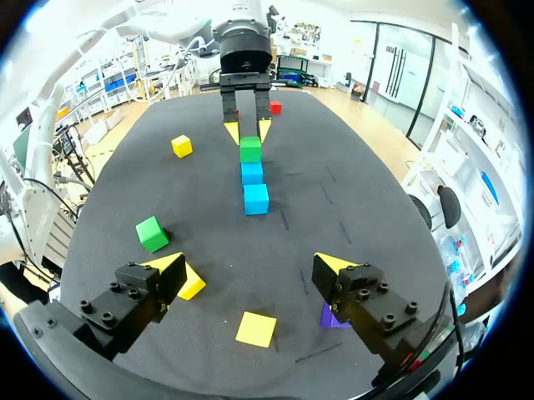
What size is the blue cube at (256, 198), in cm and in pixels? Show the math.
Actual size ≈ 4.0 cm
Edge pixels: (256, 184), (256, 214)
Apparent size = 214 - 184 = 30 px
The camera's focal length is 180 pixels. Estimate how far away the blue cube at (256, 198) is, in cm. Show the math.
Depth = focal length * actual size / apparent size = 180 * 4.0 / 30 = 24.0 cm
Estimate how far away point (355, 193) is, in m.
0.28
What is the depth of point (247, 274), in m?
0.18
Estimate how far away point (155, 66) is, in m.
1.48
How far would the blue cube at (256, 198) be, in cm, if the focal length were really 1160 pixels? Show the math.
Depth = focal length * actual size / apparent size = 1160 * 4.0 / 30 = 154.7 cm
